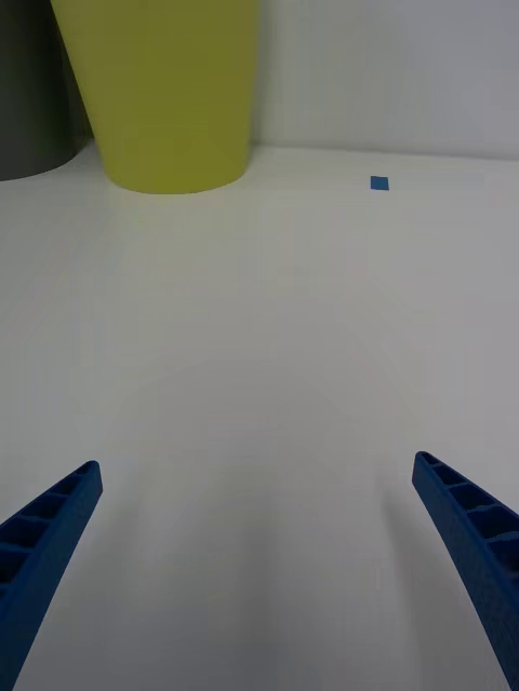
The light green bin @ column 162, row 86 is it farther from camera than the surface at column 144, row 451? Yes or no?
Yes.
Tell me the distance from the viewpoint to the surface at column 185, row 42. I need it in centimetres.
About 33.6 cm.
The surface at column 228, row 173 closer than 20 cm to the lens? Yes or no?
No.
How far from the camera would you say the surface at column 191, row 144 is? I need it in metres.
About 0.397 m from the camera.
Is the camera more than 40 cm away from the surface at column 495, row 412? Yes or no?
No.
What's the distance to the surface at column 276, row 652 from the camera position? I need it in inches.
Somewhere near 5.6 in.
